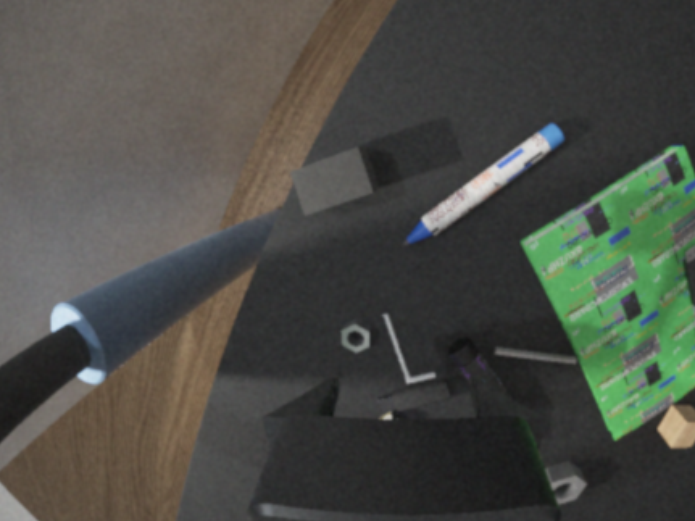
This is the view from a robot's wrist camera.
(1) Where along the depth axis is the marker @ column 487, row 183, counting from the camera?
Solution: About 0.207 m.
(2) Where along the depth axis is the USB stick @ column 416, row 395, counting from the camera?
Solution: About 0.259 m.
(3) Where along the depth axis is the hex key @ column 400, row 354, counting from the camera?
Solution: About 0.260 m.
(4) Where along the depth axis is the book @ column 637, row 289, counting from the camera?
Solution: About 0.202 m.
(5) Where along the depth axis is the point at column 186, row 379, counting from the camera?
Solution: About 1.111 m.
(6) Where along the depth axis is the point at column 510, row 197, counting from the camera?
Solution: About 0.219 m.
